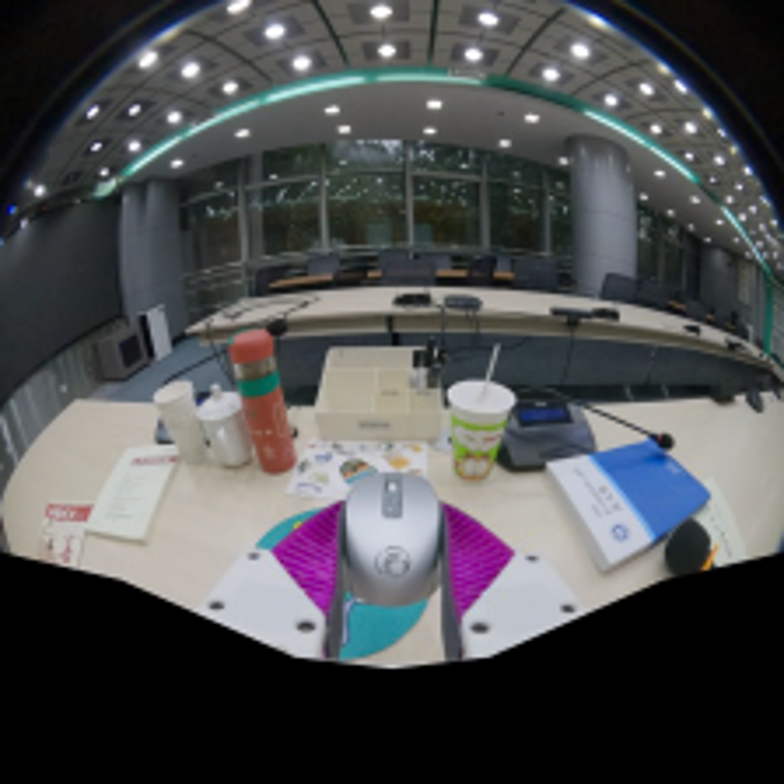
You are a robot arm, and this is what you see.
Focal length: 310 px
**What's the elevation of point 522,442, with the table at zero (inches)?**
Its height is 1.2 inches.

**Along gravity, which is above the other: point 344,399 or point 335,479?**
Point 344,399 is higher.

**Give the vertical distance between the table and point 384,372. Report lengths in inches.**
It's 3.6 inches up.

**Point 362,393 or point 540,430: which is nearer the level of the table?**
Point 540,430 is lower.

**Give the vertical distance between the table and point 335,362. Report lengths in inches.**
It's 4.0 inches up.

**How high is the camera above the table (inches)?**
The camera is at 12.8 inches.

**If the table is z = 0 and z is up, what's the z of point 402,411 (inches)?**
It's 2.1 inches up.

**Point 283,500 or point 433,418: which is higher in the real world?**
Point 433,418 is higher.

